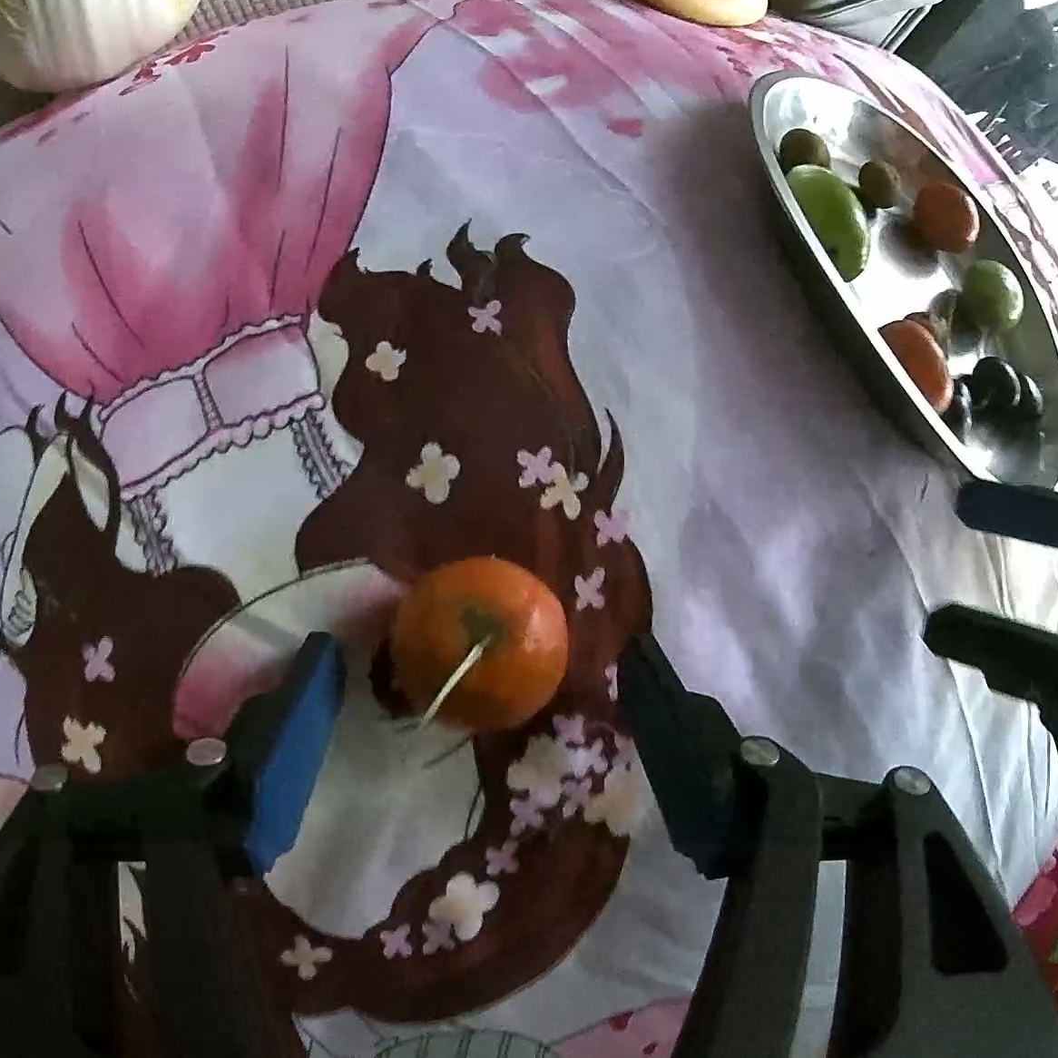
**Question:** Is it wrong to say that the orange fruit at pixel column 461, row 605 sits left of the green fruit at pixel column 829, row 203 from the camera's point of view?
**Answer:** No

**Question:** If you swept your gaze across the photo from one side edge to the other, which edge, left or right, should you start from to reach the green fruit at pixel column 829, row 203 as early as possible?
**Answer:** Right

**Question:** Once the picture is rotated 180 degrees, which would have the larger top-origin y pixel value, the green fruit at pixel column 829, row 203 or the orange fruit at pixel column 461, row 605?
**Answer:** The green fruit

